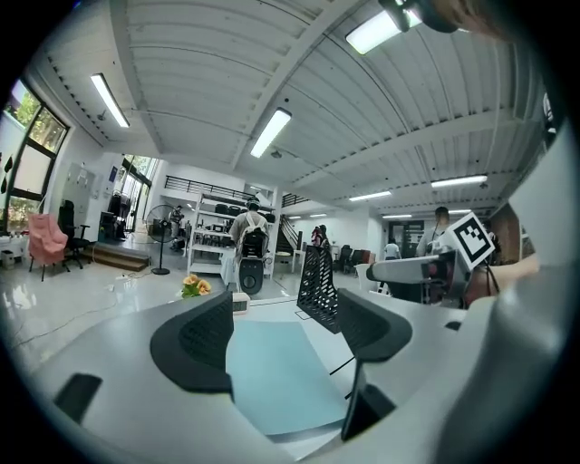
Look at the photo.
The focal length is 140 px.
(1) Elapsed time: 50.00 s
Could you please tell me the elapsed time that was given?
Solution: 50.00 s
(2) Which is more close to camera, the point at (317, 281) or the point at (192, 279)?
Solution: The point at (192, 279)
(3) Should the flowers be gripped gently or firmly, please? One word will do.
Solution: Gently
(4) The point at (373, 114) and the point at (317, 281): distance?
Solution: Approximately 2216 mm
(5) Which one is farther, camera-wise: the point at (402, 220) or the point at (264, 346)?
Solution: The point at (402, 220)
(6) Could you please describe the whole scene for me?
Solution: A wide fisheye view shows a bright indoor workspace with a white ribbed ceiling, long strip lights and large windows on the left. Dark gripper jaws frame a pale blue surface in the foreground, with a black perforated object and some orange-yellow flowers just beyond it. Several people, shelves, chairs and a standing fan can be seen further back.
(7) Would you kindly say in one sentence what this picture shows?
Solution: It shows a gripper's view over a pale blue surface in a large, bright workspace with people and furniture in the background.
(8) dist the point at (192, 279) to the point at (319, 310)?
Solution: Approximately 497 mm
